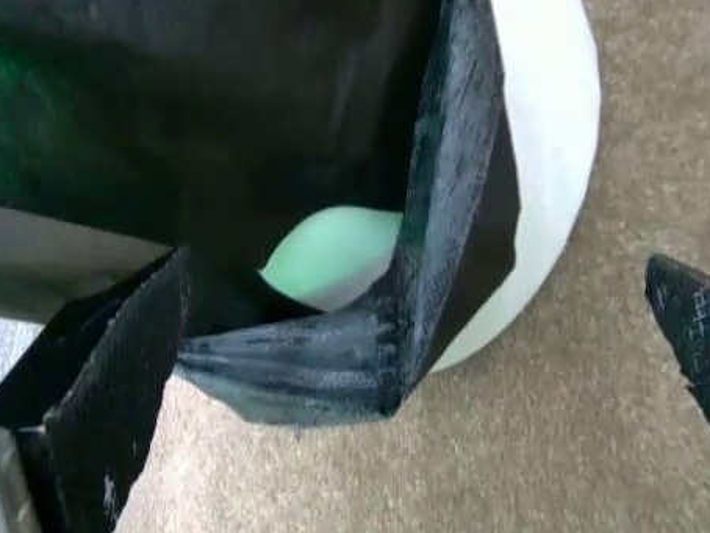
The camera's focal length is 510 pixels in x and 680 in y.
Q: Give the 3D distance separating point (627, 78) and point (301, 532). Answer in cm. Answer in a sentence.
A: Measured point to point, point (627, 78) and point (301, 532) are 26.4 cm apart.
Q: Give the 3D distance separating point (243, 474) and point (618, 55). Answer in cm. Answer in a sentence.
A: Measured point to point, point (243, 474) and point (618, 55) are 30.8 cm apart.
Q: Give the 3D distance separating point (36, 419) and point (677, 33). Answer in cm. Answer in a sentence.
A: Measured point to point, point (36, 419) and point (677, 33) are 28.1 cm apart.
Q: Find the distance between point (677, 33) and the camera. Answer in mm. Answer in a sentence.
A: Point (677, 33) lies at roughly 240 mm from the camera.
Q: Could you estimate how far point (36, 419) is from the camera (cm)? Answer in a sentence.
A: Point (36, 419) lies at roughly 6.8 cm from the camera.
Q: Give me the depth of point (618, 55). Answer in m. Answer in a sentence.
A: Point (618, 55) has a depth from the camera of 0.258 m.
